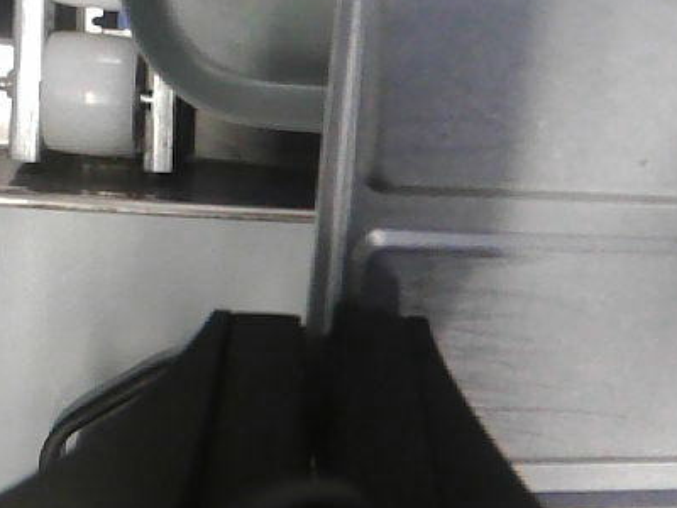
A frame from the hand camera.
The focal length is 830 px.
1. How far back from the lens is the silver tray @ (591, 165)?
A: 7.1 centimetres B: 14.5 centimetres C: 3.5 centimetres
B
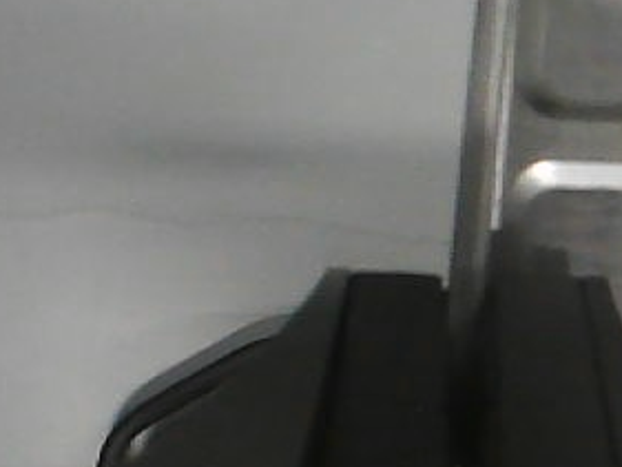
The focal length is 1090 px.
2. How far back from the lens is the surface at (410, 417)?
A: 1.7 centimetres B: 9.2 centimetres C: 5.3 centimetres D: 3.0 centimetres
B
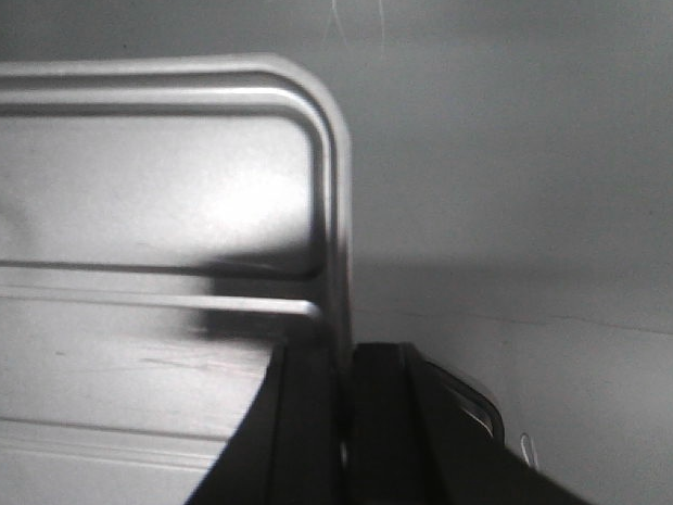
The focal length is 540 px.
3. How far back from the lens is the tray @ (154, 189)?
A: 13.0 centimetres B: 42.9 centimetres C: 78.0 centimetres D: 23.6 centimetres
A
